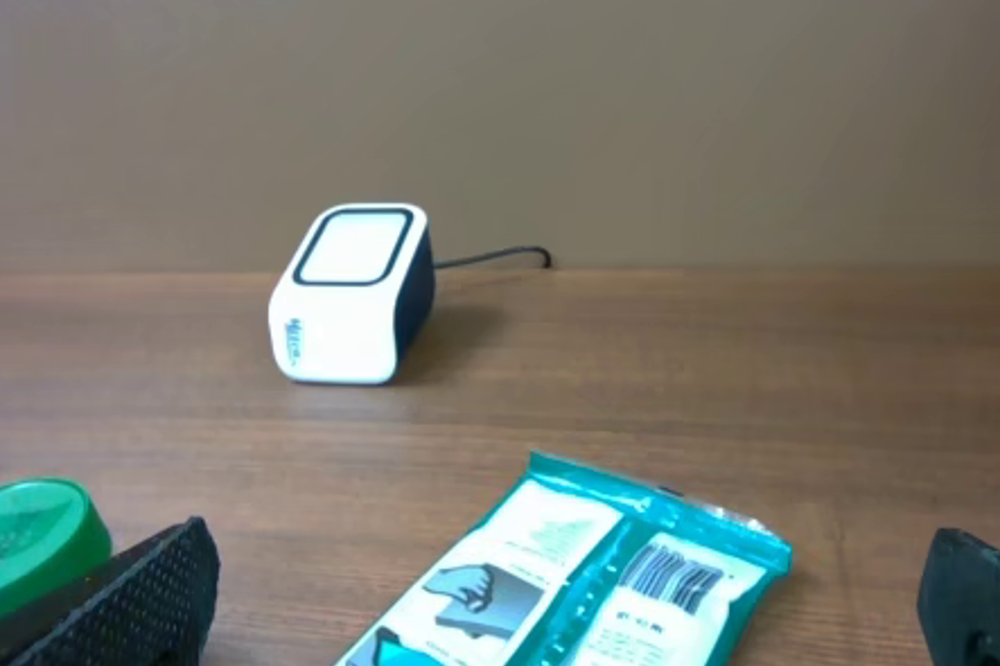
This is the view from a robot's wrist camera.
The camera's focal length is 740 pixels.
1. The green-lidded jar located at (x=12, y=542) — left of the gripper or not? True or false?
True.
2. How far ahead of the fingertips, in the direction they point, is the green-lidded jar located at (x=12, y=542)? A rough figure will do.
12 cm.
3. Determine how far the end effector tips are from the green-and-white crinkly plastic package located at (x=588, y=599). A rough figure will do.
22 cm.
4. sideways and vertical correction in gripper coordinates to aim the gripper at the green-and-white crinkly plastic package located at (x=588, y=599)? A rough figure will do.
Right: 1 cm, down: 16 cm.
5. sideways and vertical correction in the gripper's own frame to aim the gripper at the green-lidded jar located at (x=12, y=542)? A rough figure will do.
Left: 19 cm, down: 11 cm.
